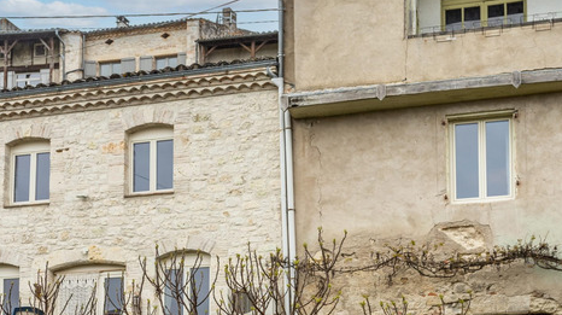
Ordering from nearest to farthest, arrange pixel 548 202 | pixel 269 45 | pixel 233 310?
pixel 233 310 → pixel 548 202 → pixel 269 45

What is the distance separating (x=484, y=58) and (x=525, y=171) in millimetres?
1640

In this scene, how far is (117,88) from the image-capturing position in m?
18.3

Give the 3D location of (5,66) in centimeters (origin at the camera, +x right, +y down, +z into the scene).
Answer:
(-931, -305, 3954)

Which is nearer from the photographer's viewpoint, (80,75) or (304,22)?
(304,22)

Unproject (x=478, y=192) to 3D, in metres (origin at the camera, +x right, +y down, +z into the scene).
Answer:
(2.73, 0.48, 16.17)

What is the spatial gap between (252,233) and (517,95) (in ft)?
14.0

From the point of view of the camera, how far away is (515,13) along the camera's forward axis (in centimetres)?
1715

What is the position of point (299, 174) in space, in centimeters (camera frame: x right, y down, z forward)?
(27, 24, 1689)

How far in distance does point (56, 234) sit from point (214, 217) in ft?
8.98

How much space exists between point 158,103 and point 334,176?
3.23 m

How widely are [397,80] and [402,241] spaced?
2248 millimetres

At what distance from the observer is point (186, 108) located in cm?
1797

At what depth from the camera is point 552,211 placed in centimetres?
1557

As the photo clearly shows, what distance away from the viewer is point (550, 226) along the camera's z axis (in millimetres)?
15540

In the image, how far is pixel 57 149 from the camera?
18749 mm

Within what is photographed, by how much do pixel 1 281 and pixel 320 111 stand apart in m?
6.00

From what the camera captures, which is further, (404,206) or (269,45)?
(269,45)

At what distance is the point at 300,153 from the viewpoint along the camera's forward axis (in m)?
17.0

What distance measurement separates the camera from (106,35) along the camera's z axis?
3801cm

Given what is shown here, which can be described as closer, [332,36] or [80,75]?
[332,36]

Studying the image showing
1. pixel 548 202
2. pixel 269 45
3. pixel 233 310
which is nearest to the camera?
pixel 233 310

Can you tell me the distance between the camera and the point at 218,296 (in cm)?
1716
